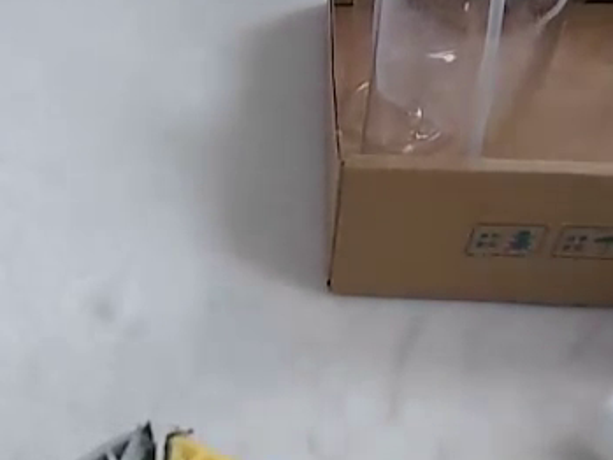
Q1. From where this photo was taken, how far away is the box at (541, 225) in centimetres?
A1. 23

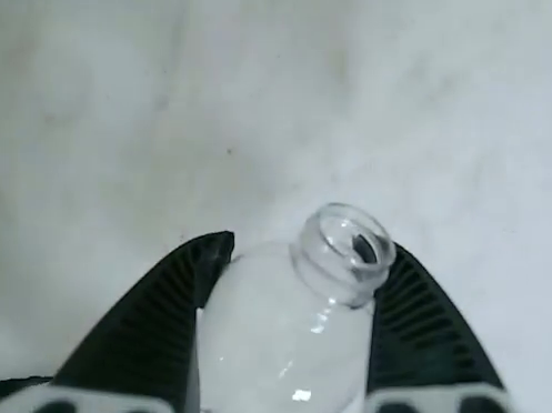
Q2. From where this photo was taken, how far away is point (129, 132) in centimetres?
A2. 17

